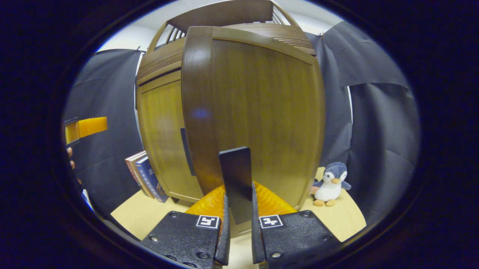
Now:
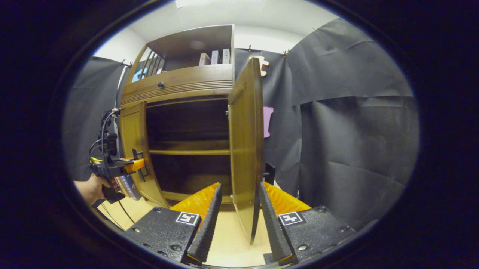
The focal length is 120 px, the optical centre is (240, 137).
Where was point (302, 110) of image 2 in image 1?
[353, 92]
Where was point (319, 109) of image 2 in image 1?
[374, 92]
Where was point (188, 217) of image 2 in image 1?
on the gripper
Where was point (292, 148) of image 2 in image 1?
[341, 134]
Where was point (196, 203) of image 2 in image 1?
on the gripper
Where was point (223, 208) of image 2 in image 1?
hidden
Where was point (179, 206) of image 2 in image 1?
on the gripper
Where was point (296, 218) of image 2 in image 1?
on the gripper
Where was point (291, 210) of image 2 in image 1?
on the gripper
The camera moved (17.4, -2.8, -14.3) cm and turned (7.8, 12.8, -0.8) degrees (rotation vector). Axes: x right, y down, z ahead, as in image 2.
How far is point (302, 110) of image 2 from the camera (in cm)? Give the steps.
In image 1: (353, 92)
Lens distortion: too large to triangulate
Estimated depth ≈ 88.1 cm
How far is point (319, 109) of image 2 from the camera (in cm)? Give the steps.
In image 1: (374, 92)
Lens distortion: too large to triangulate
Estimated depth ≈ 61.0 cm
